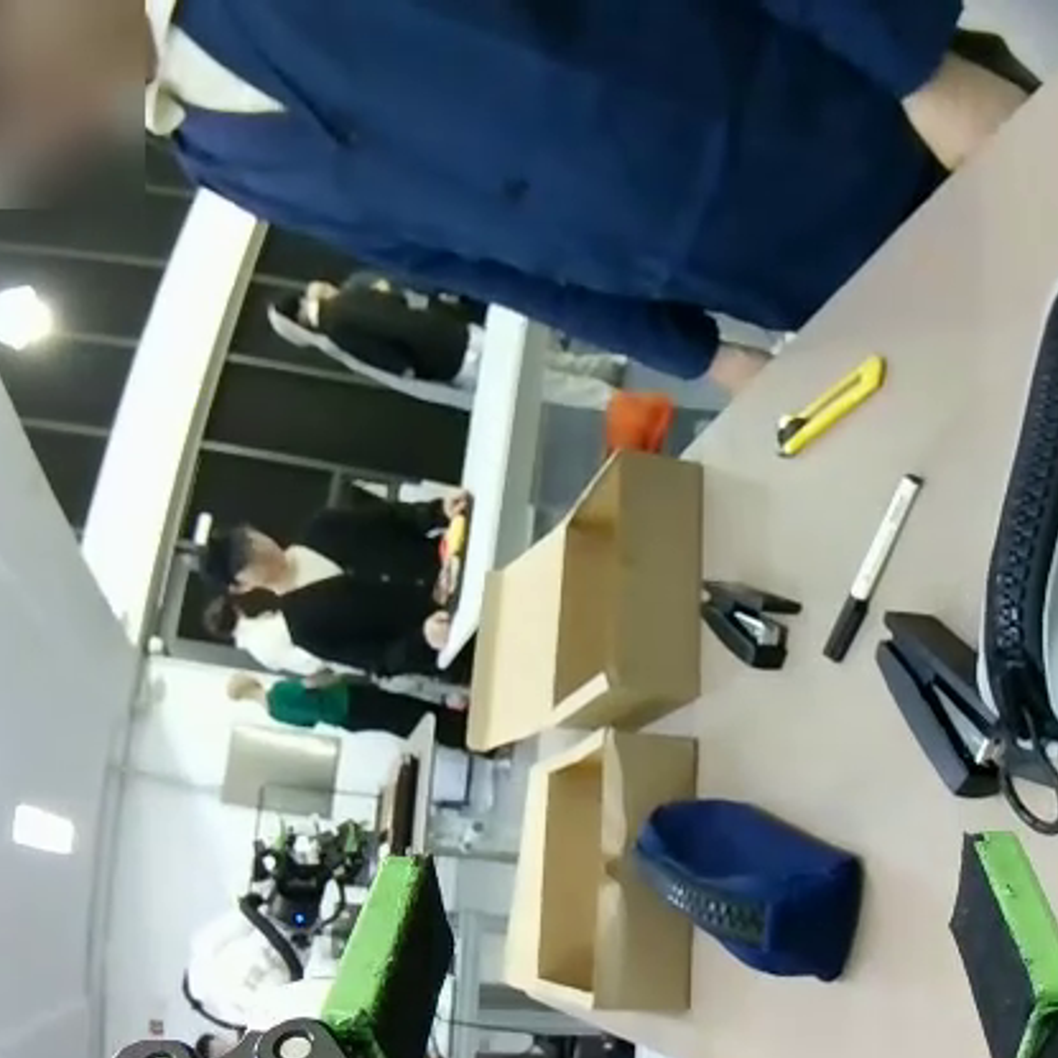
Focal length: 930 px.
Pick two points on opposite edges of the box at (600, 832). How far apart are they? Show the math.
Physical size: about 23.4 cm
Endpoints: (598, 1008), (602, 733)
Apparent size = sqrt((602 - 598)^2 + (1008 - 733)^2) = 275 px
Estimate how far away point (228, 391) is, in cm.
661.6
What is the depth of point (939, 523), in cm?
52.9
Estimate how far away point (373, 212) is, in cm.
70.9
